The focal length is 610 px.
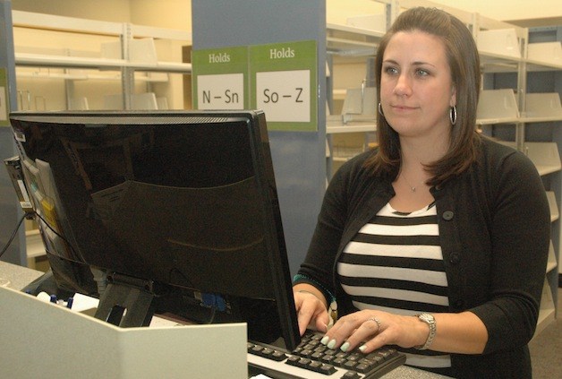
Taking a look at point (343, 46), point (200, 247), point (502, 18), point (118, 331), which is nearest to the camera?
point (118, 331)

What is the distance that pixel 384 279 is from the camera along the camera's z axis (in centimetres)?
139

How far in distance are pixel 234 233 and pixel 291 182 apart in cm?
162

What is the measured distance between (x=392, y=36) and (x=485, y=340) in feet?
2.23

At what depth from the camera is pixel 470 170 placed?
134cm

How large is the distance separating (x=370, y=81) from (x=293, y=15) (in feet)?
4.19

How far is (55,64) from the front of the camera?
333cm

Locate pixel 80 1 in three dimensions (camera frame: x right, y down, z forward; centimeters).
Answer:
(-244, -229, 749)

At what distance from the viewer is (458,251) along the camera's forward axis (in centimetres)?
129

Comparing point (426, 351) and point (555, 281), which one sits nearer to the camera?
point (426, 351)

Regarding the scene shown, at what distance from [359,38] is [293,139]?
2.22 ft

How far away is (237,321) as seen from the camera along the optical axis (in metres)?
0.86

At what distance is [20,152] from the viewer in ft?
3.53

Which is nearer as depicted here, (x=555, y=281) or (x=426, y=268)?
(x=426, y=268)

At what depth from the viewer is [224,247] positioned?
2.64 feet

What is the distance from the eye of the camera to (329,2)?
6.03m

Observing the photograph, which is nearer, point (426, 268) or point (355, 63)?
point (426, 268)

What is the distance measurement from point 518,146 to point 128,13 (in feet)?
19.0

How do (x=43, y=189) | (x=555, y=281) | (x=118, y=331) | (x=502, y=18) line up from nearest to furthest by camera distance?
(x=118, y=331) → (x=43, y=189) → (x=555, y=281) → (x=502, y=18)

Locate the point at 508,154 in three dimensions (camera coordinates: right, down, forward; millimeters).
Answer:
(488, -75, 1313)

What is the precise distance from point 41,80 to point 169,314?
705 centimetres

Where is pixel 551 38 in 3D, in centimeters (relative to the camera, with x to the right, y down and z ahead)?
(206, -114, 466)

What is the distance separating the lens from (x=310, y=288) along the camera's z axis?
139 centimetres
